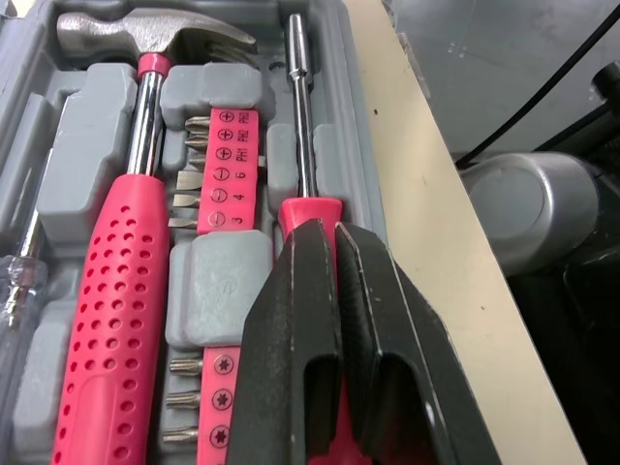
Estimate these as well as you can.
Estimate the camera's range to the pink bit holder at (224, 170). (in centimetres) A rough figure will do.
Looks like 12cm.

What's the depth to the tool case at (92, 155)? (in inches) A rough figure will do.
Estimated at 5in.

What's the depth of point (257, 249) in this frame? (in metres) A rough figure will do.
I'd estimate 0.10m.

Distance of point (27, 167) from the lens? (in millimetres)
Point (27, 167) sits about 119mm away.

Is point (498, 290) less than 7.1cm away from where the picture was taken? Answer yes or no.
no

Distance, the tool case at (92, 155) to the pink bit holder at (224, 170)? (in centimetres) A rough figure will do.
I'd say 4cm.

